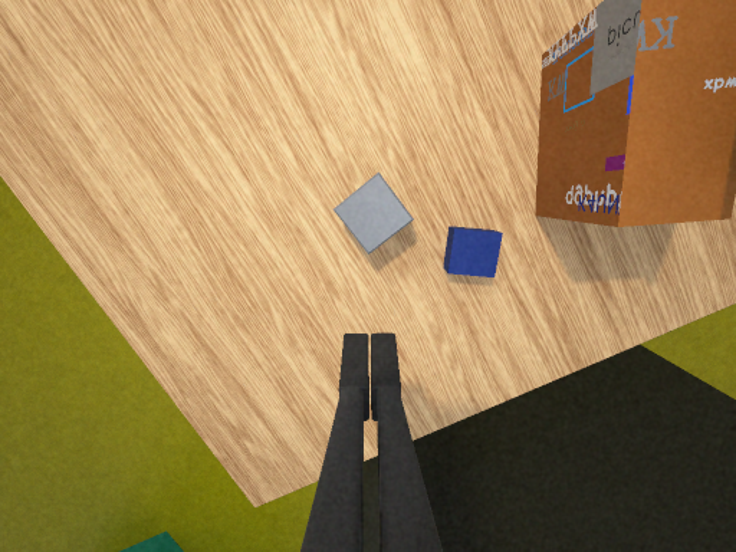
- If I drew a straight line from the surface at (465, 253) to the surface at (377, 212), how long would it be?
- 8.5 centimetres
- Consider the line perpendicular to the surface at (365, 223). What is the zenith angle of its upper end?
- 0 degrees
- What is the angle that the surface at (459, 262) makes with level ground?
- 0 degrees
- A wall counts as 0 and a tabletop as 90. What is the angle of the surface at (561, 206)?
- 0 degrees
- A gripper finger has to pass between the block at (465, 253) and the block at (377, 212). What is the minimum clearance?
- 3.7 centimetres
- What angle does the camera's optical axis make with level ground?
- 76 degrees
